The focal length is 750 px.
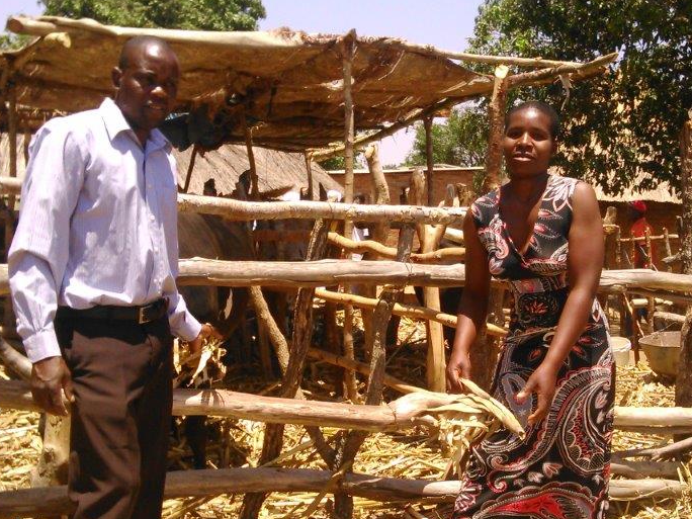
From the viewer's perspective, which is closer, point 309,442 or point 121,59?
point 121,59

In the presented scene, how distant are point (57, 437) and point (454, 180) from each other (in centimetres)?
1445

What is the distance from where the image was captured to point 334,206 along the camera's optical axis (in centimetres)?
353

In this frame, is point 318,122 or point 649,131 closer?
point 318,122

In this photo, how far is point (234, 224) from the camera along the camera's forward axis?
21.9 ft

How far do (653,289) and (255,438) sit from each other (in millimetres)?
2697

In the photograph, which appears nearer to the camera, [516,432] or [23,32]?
[516,432]

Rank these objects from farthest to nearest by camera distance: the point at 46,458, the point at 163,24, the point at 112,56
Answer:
the point at 163,24
the point at 112,56
the point at 46,458

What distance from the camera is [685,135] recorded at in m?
3.82

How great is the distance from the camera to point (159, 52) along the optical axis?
2.23m

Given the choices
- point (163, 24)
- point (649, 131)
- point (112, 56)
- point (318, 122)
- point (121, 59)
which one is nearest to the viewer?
point (121, 59)

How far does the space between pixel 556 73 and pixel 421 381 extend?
2704 millimetres

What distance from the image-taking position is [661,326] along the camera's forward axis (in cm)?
810

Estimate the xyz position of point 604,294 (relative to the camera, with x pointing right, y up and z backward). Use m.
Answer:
(1.30, -0.18, -3.68)

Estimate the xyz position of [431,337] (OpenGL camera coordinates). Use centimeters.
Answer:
(55, -50, -477)

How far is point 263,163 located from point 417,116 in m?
6.30

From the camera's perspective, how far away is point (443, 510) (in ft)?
11.6

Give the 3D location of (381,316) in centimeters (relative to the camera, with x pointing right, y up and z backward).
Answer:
(18, -28, -364)

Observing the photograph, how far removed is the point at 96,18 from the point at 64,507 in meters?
17.7

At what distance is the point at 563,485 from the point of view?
8.28ft

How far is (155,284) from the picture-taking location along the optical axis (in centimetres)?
226

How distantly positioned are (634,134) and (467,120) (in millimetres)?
3803

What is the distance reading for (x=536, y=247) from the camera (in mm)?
2421
